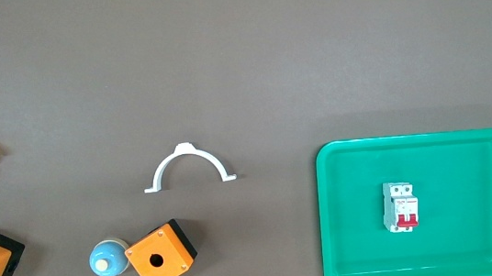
width of the circuit breaker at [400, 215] less than 80 millimetres?
Yes
In the picture, would the circuit breaker be moved right or left to get to the white curved bracket?
Left
Does the circuit breaker need to move down or up in the image so that it reaches the white curved bracket?
Up
